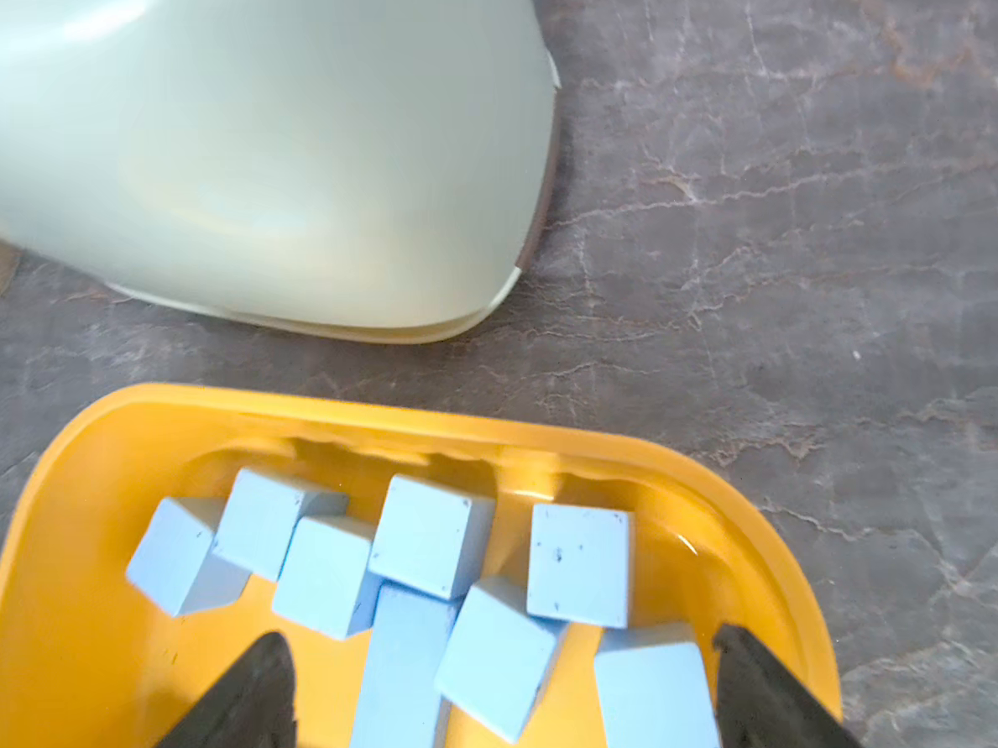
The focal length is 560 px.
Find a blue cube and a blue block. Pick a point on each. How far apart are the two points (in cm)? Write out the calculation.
Blue cube: pixel (500, 654), depth ≈ 16.8 cm
Blue block: pixel (399, 724), depth ≈ 18.4 cm
Offset in the image plane ≈ 4.4 cm
Depth offset = 18.4 - 16.8 = 1.6 cm
Distance = √(offset in the image plane² + depth offset²) = √(4.4² + 1.6²) = 4.7 cm
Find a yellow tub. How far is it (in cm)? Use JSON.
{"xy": [92, 671], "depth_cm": 21.2}
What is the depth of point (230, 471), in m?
0.238
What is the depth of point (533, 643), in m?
0.166
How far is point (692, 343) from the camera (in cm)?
20.5
